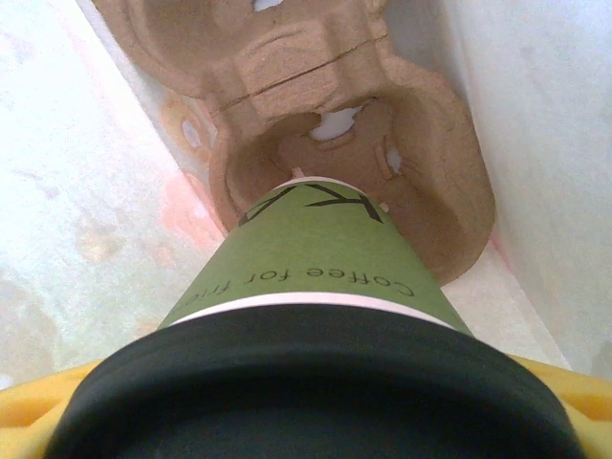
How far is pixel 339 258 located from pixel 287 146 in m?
0.117

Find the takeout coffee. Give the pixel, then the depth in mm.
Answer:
(316, 258), 77 mm

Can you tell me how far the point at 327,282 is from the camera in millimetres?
67

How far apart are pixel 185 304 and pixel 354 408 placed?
0.129 ft

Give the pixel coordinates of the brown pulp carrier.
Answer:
[287, 86]

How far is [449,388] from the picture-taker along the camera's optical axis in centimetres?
5.2

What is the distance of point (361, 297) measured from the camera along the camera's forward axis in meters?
0.063

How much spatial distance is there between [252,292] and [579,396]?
0.064 metres

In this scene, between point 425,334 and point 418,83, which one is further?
point 418,83

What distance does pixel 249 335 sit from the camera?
0.054 metres

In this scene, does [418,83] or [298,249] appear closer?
[298,249]

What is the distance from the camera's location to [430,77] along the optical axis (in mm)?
142

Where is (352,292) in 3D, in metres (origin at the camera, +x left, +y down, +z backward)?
(-0.009, 0.011, -0.065)

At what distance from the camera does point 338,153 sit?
186 millimetres

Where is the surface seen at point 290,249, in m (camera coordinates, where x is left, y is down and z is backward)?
(0.002, 0.004, -0.083)

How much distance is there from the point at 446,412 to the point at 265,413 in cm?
2.6

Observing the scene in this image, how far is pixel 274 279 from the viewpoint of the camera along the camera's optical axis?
6.9 centimetres

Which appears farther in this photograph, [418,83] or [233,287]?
[418,83]

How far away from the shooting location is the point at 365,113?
0.174m
